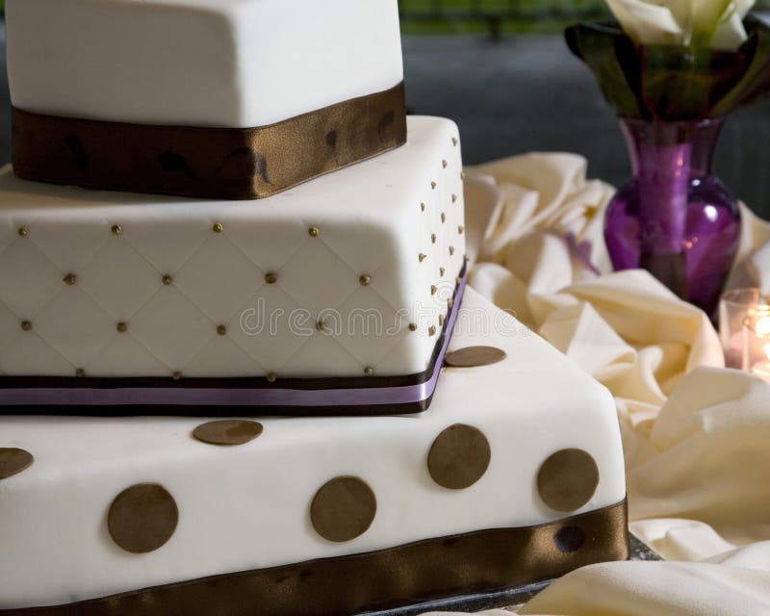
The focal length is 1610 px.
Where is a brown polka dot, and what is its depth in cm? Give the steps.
Position in the image: (142, 518)
Edge pixels: (115, 542), (169, 494)
Size in pixels = √((169 − 115)² + (542 − 494)²) = 72 px
True size ≈ 3.4 cm
Distance = focal length × true size / size in pixels = 1610 × 3.4 / 72 = 76.0 cm
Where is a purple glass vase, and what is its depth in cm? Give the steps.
Position in the image: (674, 211)
Edge pixels: (660, 122), (708, 315)
Size in pixels = √((708 − 660)² + (315 − 122)²) = 199 px
True size ≈ 14.1 cm
Distance = focal length × true size / size in pixels = 1610 × 14.1 / 199 = 114.1 cm
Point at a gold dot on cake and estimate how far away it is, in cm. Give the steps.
Position in the image: (228, 432)
Edge pixels: (192, 434), (262, 430)
Size in pixels = √((262 − 192)² + (434 − 430)²) = 70 px
True size ≈ 3.4 cm
Distance = focal length × true size / size in pixels = 1610 × 3.4 / 70 = 78.2 cm
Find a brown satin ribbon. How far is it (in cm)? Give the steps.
Position in the image: (206, 149)
Edge pixels: (12, 161), (405, 138)
Size in pixels = √((405 − 12)² + (161 − 138)²) = 394 px
True size ≈ 19.8 cm
Distance = focal length × true size / size in pixels = 1610 × 19.8 / 394 = 80.9 cm
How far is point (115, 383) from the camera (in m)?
0.810
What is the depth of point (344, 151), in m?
0.845
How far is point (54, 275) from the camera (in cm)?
79.2
